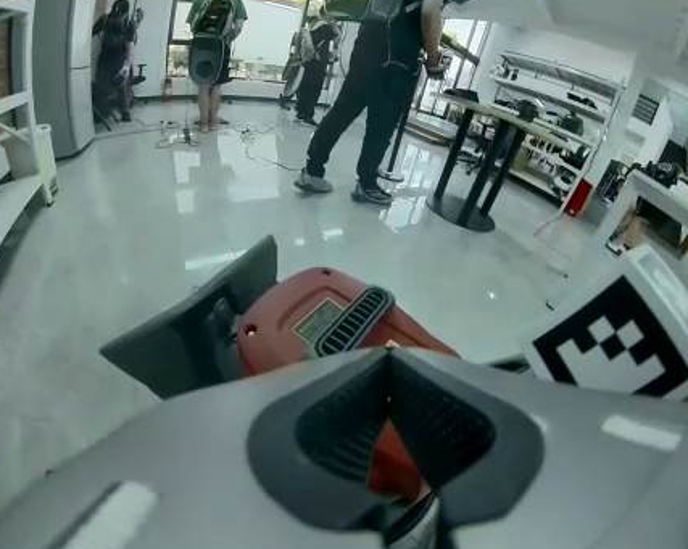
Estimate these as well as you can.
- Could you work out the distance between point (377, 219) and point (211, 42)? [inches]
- 80.1 inches
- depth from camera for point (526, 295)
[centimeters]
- 100.0 centimeters
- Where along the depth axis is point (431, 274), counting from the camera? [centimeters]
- 103.4 centimeters
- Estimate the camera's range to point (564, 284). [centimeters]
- 109.8 centimeters
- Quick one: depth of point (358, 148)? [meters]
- 2.413 meters
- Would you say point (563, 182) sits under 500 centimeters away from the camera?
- Yes
